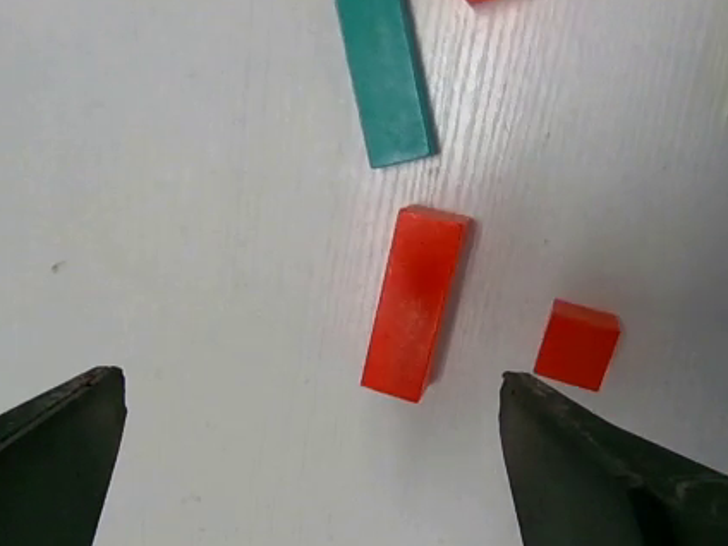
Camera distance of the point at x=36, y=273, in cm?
The camera is 34.6 centimeters from the point at x=36, y=273.
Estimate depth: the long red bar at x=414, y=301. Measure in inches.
10.5 inches or so.
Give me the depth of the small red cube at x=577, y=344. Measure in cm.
Estimated at 25.0 centimeters.
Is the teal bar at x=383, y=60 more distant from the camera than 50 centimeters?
no
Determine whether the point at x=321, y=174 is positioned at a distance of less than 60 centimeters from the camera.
yes
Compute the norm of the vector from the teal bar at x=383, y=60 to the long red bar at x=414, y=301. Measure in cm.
Roughly 9.4 centimeters.
